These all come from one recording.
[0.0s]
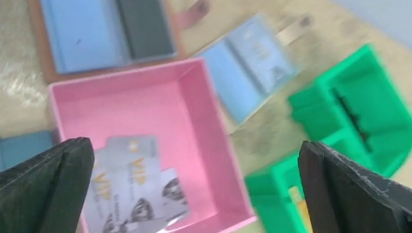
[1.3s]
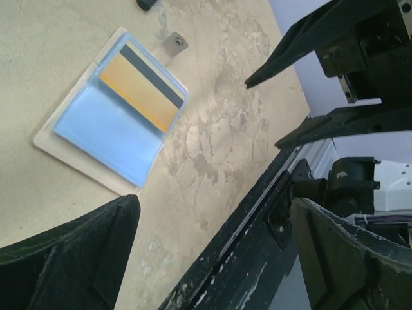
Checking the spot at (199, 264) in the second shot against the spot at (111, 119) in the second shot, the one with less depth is the spot at (111, 119) in the second shot.
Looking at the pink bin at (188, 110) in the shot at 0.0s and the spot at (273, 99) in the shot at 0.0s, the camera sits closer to the pink bin at (188, 110) in the shot at 0.0s.
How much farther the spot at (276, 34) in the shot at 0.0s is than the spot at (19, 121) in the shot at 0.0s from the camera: 0.152 m.
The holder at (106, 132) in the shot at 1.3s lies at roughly 0.264 m from the camera.
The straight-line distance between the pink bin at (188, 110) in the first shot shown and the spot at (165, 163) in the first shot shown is 0.064 m.
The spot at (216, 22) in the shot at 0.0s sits 0.477 m from the camera.
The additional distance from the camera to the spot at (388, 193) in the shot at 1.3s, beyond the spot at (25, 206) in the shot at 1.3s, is 0.147 m.
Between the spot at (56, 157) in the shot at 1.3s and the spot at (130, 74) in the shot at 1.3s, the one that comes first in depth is the spot at (56, 157) in the shot at 1.3s.
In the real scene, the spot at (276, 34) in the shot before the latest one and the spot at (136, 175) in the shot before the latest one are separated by 0.271 m, point to point.
